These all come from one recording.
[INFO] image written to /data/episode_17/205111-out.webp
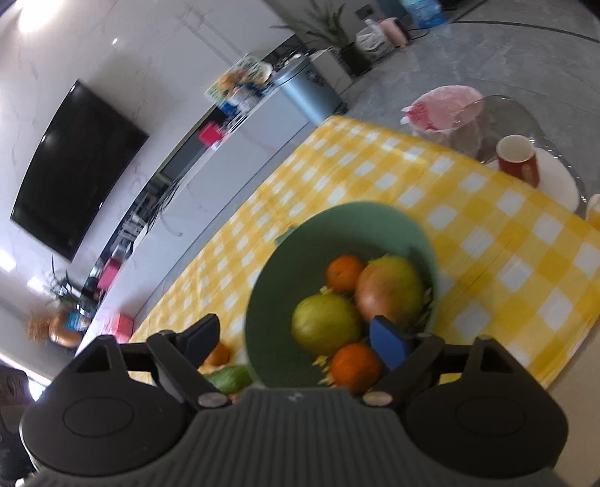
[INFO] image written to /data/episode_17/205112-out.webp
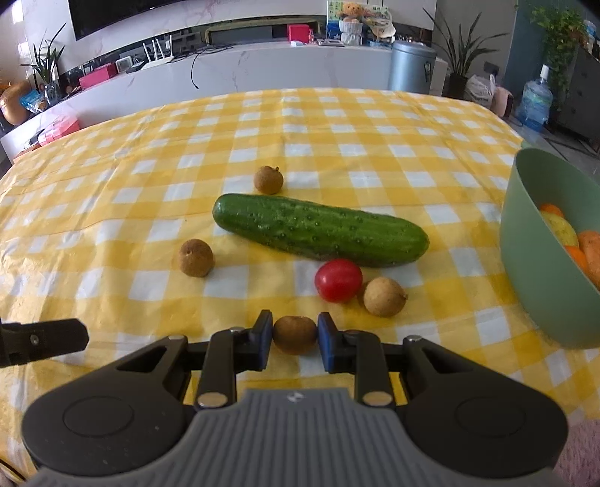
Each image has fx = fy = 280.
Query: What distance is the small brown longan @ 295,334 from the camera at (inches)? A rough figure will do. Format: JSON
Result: {"result_in": 5}
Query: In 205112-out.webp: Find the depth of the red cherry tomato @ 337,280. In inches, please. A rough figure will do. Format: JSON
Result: {"result_in": 7}
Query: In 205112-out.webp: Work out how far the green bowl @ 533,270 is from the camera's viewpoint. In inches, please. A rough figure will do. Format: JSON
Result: {"result_in": 5}
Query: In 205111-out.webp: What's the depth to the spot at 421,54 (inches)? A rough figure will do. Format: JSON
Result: {"result_in": 52}
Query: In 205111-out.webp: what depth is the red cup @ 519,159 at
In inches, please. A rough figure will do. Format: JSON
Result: {"result_in": 14}
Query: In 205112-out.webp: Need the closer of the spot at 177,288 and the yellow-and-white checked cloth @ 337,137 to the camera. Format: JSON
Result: {"result": "spot at 177,288"}
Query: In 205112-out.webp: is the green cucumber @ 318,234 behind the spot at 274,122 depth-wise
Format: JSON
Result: {"result": false}
